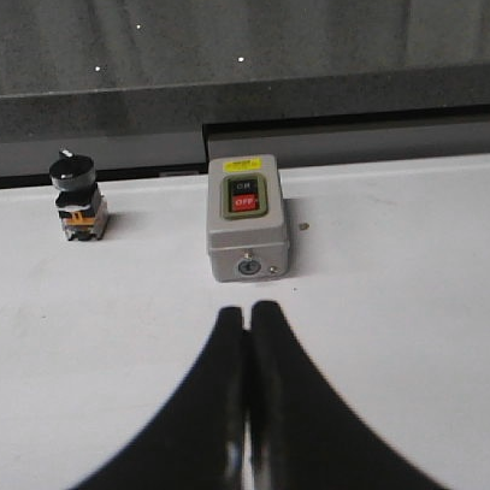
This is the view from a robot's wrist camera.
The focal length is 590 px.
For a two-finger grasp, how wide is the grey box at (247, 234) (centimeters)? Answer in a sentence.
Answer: For the grey box at (247, 234), the width is 5.5 cm.
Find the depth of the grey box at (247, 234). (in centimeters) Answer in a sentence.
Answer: The range from the camera to the grey box at (247, 234) is 41.4 cm.
